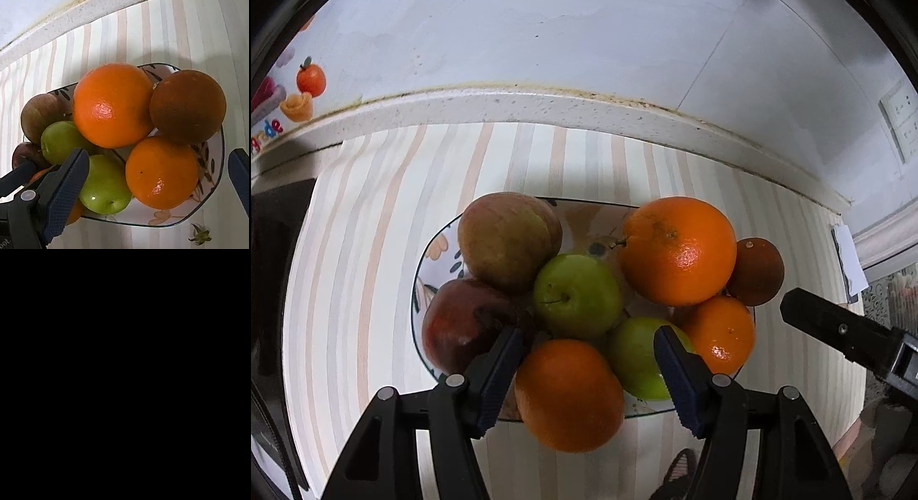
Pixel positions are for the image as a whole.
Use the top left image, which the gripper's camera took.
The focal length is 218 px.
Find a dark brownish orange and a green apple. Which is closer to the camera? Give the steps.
Dark brownish orange: pixel (187, 106), depth ≈ 14.0 cm
Green apple: pixel (105, 188), depth ≈ 17.0 cm
Depths: 14.0 < 17.0
Closer to the camera: dark brownish orange
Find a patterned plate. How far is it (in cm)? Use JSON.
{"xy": [212, 164], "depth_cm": 17.0}
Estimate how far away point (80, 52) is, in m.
0.308
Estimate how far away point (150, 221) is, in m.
0.174
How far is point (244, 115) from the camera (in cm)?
19.2
